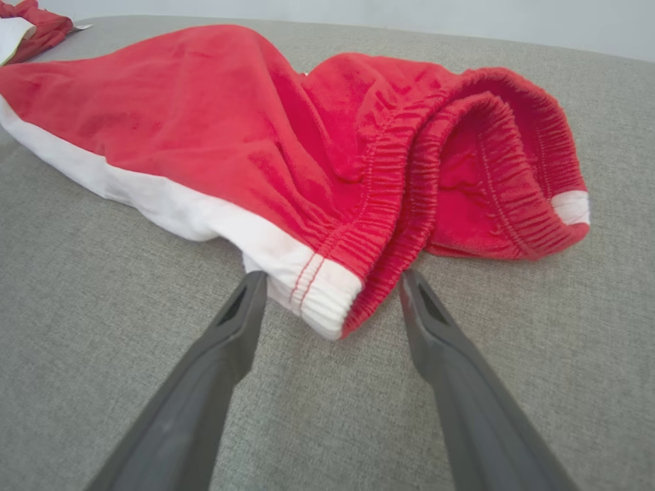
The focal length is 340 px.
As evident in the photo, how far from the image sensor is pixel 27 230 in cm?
18.4

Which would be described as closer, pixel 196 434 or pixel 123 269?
pixel 196 434

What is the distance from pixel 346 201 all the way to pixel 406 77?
6.5 centimetres

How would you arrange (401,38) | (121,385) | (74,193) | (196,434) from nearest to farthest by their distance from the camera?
(196,434)
(121,385)
(74,193)
(401,38)

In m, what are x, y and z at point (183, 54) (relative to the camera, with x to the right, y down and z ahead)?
(-0.081, -0.107, 0.188)

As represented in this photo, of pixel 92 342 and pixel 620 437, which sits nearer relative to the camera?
pixel 620 437

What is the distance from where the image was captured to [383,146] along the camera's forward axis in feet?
0.391

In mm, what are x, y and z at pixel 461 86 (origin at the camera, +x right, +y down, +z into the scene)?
(49, -59, 120)

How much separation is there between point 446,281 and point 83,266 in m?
0.169

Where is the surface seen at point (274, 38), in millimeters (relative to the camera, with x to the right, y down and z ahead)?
(-49, -191, 307)

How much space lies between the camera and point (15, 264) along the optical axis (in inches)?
6.84

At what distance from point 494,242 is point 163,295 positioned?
139mm

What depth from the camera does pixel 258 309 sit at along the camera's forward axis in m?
0.095

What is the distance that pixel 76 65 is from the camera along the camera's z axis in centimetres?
22.3

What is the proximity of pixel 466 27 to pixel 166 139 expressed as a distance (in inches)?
17.74

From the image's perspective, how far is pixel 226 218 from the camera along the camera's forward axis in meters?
0.124

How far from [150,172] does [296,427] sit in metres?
0.123

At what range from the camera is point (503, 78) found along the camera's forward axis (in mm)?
122

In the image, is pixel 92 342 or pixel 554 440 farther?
pixel 92 342

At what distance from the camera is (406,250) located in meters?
0.124

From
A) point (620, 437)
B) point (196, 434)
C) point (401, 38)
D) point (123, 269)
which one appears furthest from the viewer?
point (401, 38)

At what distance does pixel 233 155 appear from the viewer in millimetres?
136

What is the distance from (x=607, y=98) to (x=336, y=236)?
218 mm
